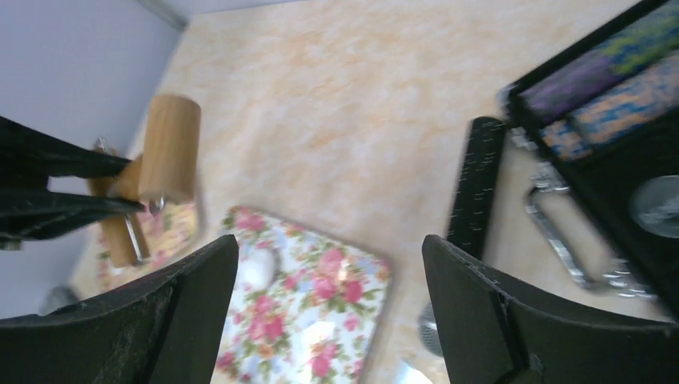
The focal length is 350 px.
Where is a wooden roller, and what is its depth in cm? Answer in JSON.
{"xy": [173, 126], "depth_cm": 20.0}
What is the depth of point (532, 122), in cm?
31.8
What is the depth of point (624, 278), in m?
0.26
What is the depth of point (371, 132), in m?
0.46
